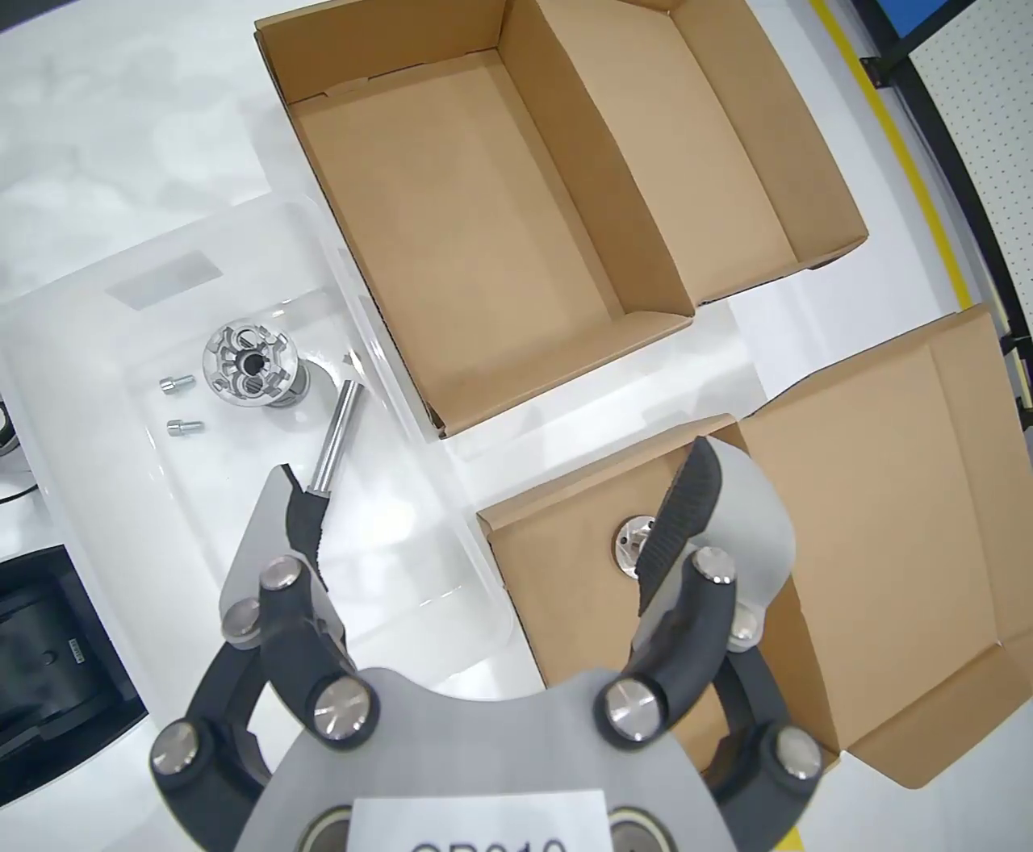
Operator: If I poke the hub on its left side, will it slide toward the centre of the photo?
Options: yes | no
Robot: yes
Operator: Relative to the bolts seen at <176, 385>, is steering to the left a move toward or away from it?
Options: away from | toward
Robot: toward
